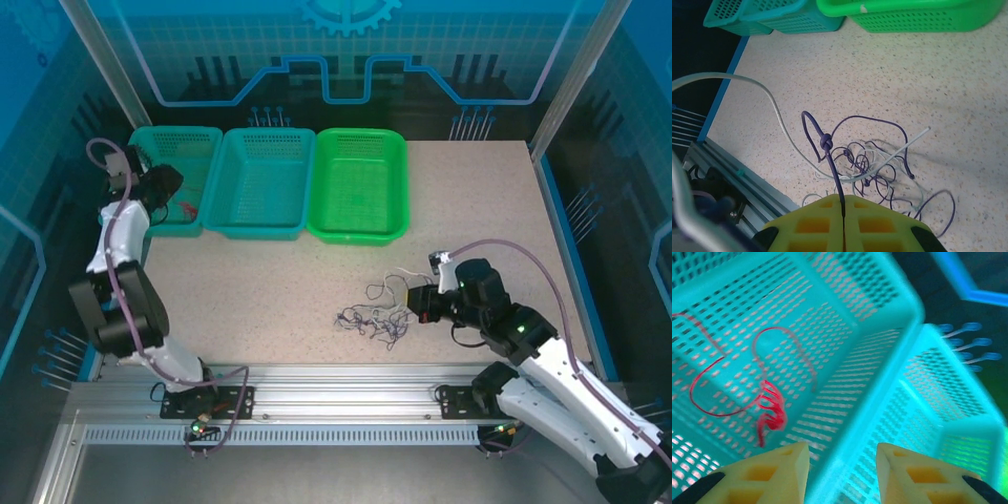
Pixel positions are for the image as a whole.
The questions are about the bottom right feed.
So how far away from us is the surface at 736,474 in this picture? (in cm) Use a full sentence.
From the viewpoint of this photo, the surface at 736,474 is 6 centimeters away.
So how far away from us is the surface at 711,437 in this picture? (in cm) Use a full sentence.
From the viewpoint of this photo, the surface at 711,437 is 22 centimeters away.
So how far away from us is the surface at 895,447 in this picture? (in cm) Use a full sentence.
From the viewpoint of this photo, the surface at 895,447 is 8 centimeters away.
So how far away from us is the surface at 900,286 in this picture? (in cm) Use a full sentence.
From the viewpoint of this photo, the surface at 900,286 is 30 centimeters away.
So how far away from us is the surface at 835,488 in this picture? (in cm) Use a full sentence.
From the viewpoint of this photo, the surface at 835,488 is 18 centimeters away.
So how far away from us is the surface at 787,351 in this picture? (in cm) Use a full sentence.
From the viewpoint of this photo, the surface at 787,351 is 29 centimeters away.
